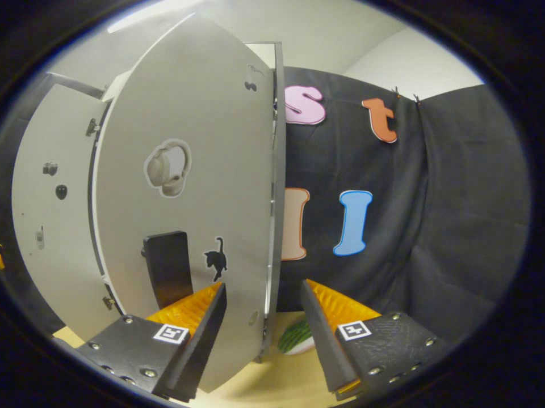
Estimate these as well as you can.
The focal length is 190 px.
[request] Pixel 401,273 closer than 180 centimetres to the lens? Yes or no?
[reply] Yes
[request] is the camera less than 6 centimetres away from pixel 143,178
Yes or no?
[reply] No
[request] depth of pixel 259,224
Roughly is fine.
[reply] 28 centimetres
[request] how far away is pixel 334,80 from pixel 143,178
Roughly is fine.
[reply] 96 centimetres
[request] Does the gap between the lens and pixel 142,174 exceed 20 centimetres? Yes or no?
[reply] No
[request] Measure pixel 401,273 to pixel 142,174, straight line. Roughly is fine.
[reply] 114 centimetres
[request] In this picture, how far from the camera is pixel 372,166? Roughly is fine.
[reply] 68 centimetres
